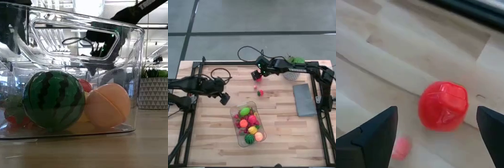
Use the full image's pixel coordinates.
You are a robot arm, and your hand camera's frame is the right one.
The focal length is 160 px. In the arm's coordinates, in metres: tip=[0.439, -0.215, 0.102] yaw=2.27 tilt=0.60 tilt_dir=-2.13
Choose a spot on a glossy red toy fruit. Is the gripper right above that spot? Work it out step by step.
Glossy red toy fruit: pixel (443, 106)
Going straight down, the gripper lands at: (448, 114)
Gap right in the image ≈ -0.004 m
Gap up in the image ≈ 0.009 m
Image right, in the arm's axes = (cos(yaw), sin(yaw)) = (cos(2.27), sin(2.27)) = (-0.644, 0.765)
Image up, in the arm's axes = (-sin(yaw), cos(yaw)) = (-0.765, -0.644)
Move = gap right × image right + gap up × image up = -0.004 × (-0.644, 0.765) + 0.009 × (-0.765, -0.644) = (-0.004, -0.009) m
Goal = tip + move = (0.439, -0.215) + (-0.004, -0.009) = (0.435, -0.224) m
Distance to move = √((-0.004)² + (-0.009)²) = 0.010 m
Lined up (within 0.02 m)? 0.010 < 0.02, so yes
